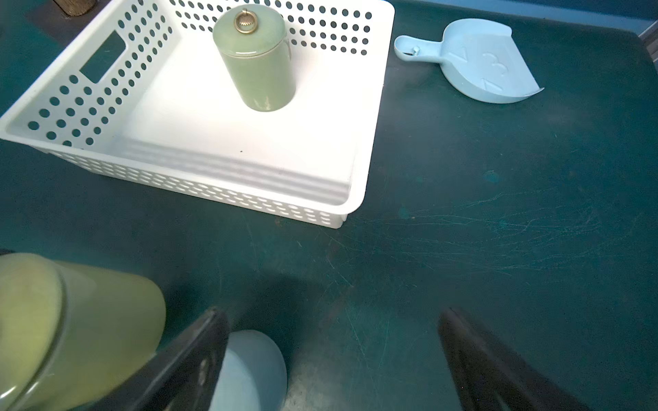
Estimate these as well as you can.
proximity winner the point at (382, 318) vs the point at (99, 116)	point at (382, 318)
the point at (466, 369) to the point at (169, 54) straight line (meters)	0.47
greater camera distance (the point at (466, 369), the point at (432, 294))	point at (432, 294)
the point at (577, 328) distance from lens (meters)	0.22
the point at (169, 54) distance from lens (meters)	0.35
the point at (577, 328) to the point at (432, 294) straight line (meters)	0.14
the point at (584, 282) depth value (meters)	0.24
3D dist the point at (99, 116) to the point at (584, 282) (meters)	0.57
